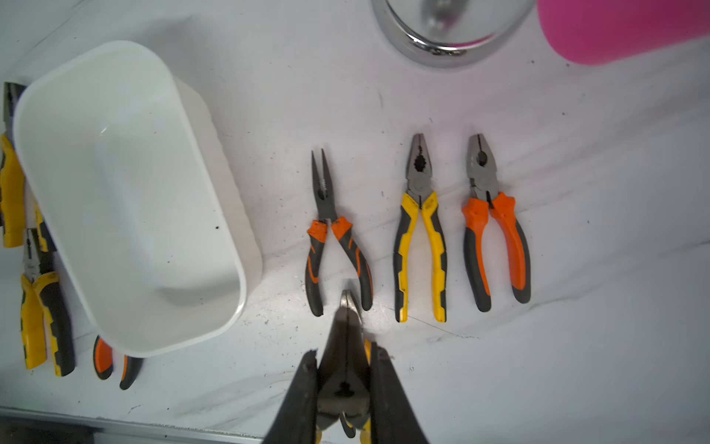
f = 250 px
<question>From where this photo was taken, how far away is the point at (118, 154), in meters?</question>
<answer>approximately 0.281 m</answer>
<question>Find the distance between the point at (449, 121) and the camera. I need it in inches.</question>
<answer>approximately 9.6 in</answer>
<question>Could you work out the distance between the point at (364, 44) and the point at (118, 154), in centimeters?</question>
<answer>approximately 29.2 cm</answer>
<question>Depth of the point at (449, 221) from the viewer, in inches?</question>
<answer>approximately 10.1 in</answer>
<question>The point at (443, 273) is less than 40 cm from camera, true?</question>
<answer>yep</answer>
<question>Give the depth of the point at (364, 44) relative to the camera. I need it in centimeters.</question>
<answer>approximately 24.3 cm</answer>
